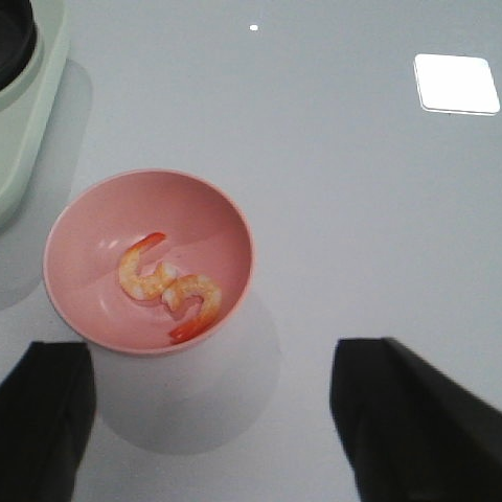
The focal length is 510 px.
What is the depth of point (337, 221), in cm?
41.7
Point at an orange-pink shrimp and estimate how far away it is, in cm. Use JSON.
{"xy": [138, 287], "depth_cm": 37.0}
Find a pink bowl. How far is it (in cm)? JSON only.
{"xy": [134, 204], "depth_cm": 37.4}
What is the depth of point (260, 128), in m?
0.467
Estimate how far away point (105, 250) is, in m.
0.375
